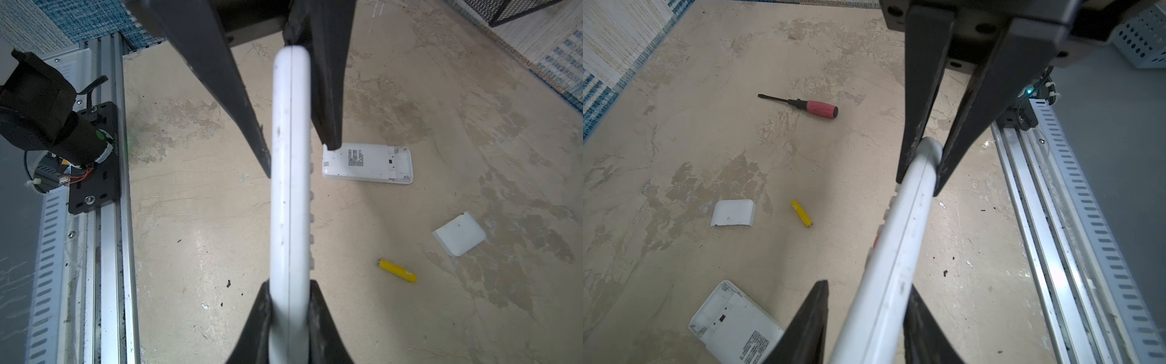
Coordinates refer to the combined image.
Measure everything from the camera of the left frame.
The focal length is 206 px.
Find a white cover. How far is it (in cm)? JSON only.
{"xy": [459, 237], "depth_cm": 25.6}
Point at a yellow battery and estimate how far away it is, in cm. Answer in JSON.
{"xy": [397, 270], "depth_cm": 24.8}
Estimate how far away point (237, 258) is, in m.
0.274
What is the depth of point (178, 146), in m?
0.350
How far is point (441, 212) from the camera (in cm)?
28.0
